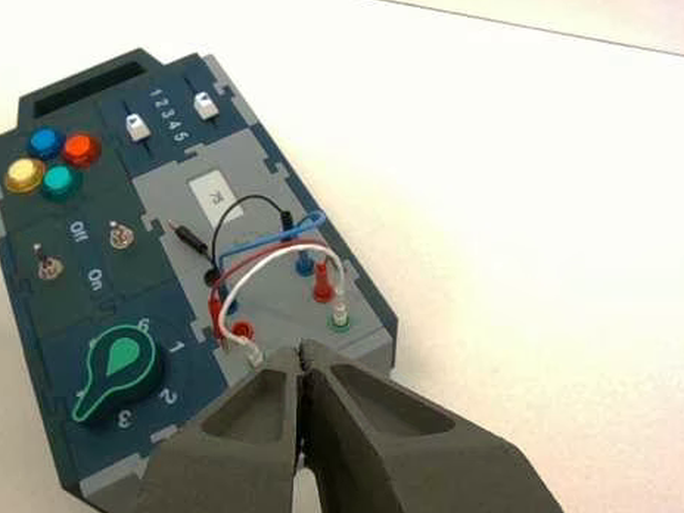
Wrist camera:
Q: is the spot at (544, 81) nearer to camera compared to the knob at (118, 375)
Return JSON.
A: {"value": false}
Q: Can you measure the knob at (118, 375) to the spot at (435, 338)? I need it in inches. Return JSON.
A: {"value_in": 8.9}
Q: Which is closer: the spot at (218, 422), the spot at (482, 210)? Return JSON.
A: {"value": "spot at (218, 422)"}
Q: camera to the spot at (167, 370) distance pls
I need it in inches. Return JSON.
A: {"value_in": 14.8}
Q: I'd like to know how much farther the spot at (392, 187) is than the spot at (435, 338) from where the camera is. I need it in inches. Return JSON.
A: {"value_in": 2.9}
